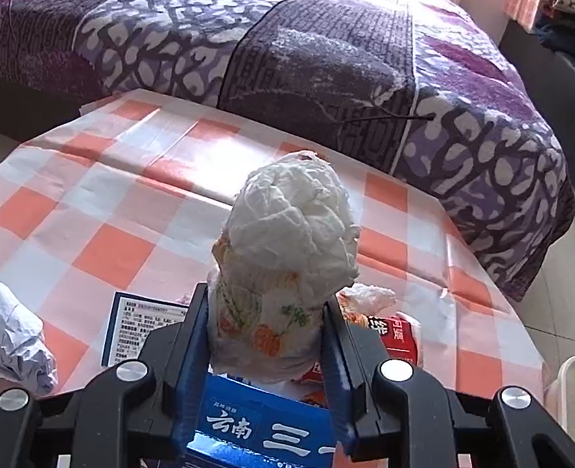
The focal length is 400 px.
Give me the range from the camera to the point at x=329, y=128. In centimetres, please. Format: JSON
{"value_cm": 52.1}

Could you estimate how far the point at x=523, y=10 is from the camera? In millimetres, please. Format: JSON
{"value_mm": 1585}

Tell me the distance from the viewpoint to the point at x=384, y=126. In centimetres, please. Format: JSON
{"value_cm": 50.7}

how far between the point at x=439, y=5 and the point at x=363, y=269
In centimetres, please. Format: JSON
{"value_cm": 132.6}

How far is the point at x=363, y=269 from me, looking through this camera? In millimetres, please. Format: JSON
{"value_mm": 367}

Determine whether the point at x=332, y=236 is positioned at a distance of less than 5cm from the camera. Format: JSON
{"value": false}

